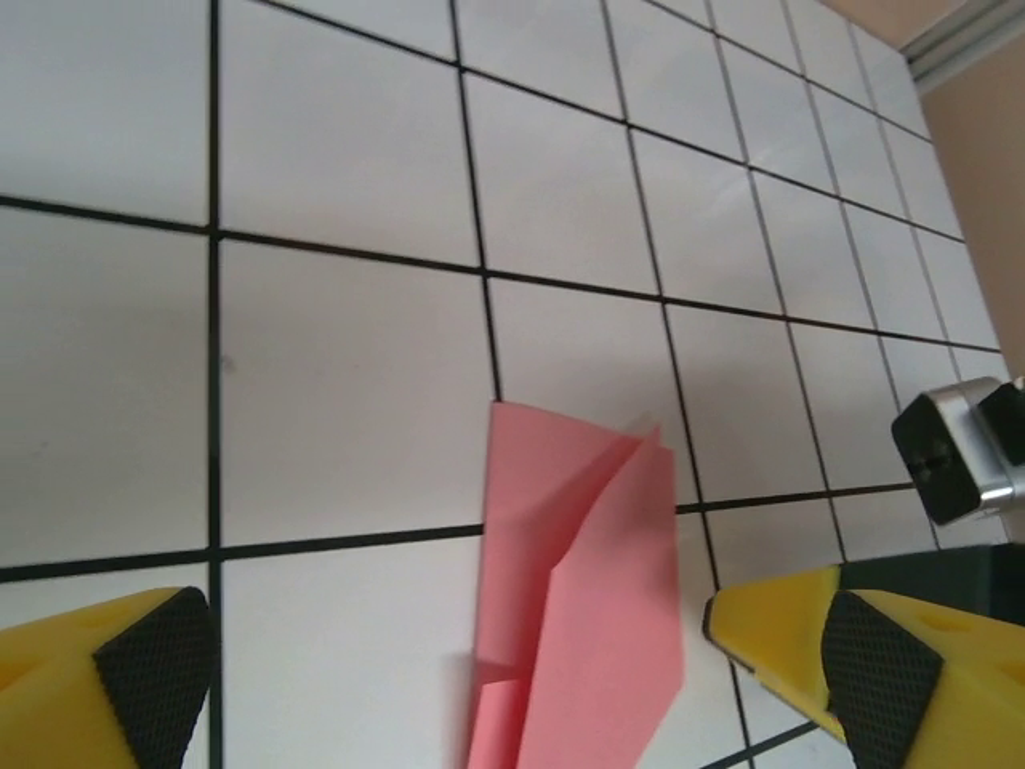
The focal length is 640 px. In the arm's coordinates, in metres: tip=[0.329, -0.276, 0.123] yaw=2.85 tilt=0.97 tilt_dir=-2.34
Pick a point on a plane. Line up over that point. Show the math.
Plane: at (585, 609)
Where the gripper would land: (301, 622)
Gap right in the picture ≈ 0.104 m
Gap up in the picture ≈ 0.005 m
Picture right, in the arm's axes = (cos(yaw), sin(yaw)) = (cos(2.85), sin(2.85)) = (-0.958, 0.287)
Picture up, in the arm's axes = (-sin(yaw), cos(yaw)) = (-0.287, -0.958)
Move = gap right * picture right + gap up * picture up = 0.104 * (-0.958, 0.287) + 0.005 * (-0.287, -0.958) = (-0.101, 0.025) m
Goal = tip + move = (0.329, -0.276) + (-0.101, 0.025) = (0.228, -0.251) m
Distance to move = sqrt((-0.101)^2 + 0.025^2) = 0.104 m
Lined up already (within 0.02 m)? 0.104 >= 0.02, so no
